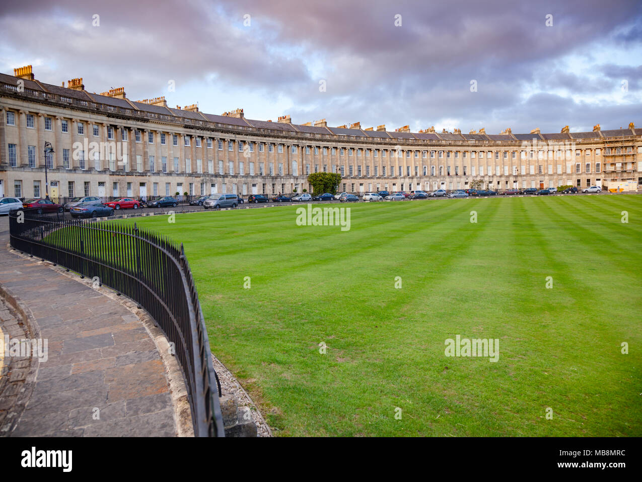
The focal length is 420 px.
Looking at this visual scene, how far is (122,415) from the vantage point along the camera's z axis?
4437 mm

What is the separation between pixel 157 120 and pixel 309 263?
64.7m

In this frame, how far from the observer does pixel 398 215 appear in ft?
113

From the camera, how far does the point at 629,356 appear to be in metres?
6.19

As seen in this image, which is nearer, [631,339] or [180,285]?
[180,285]

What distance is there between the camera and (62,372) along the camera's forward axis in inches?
219

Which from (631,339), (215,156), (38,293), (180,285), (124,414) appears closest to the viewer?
(124,414)

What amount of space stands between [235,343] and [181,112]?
258ft

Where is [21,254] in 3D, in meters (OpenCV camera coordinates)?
(-11.50, 0.53, 16.02)

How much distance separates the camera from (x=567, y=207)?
39841mm

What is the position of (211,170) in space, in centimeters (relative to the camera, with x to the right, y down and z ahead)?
(-2063, -1326, 7861)

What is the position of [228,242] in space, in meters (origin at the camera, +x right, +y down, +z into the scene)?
(-4.04, 0.08, 18.24)

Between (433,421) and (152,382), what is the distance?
3402 millimetres

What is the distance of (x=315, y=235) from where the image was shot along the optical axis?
67.4ft

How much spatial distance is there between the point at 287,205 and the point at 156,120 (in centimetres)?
3112

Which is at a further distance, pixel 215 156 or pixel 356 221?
pixel 215 156

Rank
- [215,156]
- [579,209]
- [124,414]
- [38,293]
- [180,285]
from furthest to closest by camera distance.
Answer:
[215,156]
[579,209]
[38,293]
[180,285]
[124,414]

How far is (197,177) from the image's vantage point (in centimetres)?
7544

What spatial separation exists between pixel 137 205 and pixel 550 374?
175ft

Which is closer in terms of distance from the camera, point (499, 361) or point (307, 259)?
point (499, 361)

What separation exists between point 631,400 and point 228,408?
4760 mm

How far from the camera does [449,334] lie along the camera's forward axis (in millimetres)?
7070

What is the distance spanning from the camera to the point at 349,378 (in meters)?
5.53
